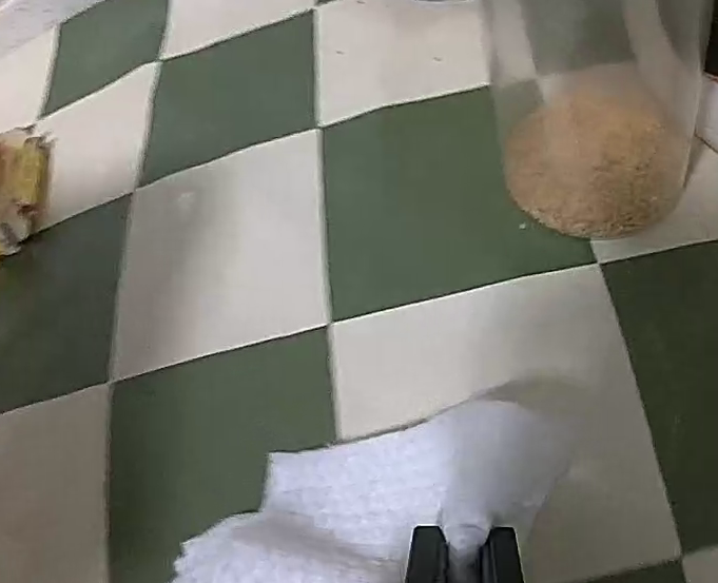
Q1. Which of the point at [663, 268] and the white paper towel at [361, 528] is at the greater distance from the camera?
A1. the point at [663, 268]

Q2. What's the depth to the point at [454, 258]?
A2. 0.168 meters

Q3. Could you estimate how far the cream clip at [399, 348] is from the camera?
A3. not visible

